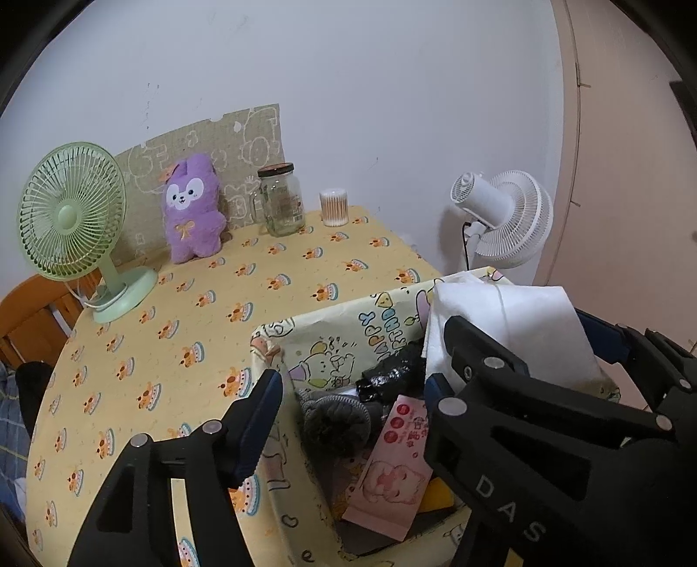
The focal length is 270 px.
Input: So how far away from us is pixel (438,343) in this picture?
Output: 12.9 cm
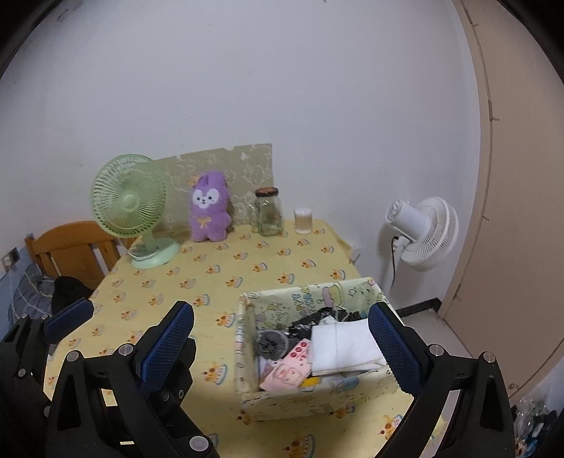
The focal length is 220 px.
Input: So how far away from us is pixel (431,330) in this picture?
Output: 105.0 cm
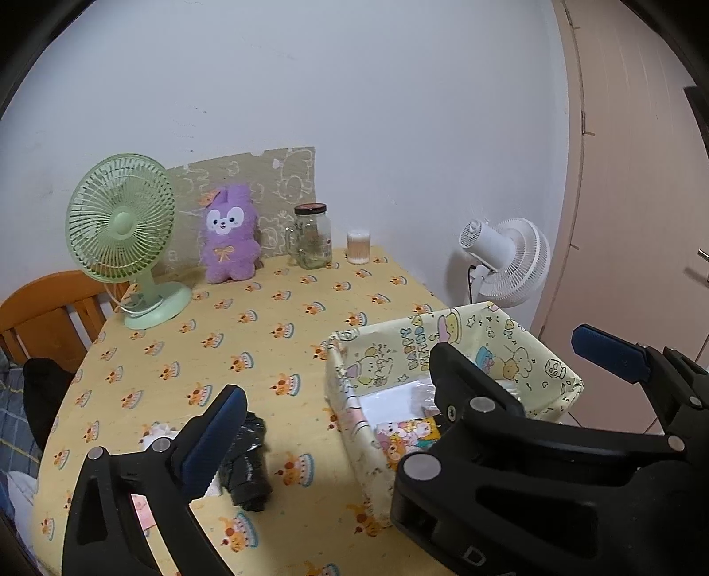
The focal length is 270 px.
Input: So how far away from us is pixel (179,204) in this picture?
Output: 53.4 cm
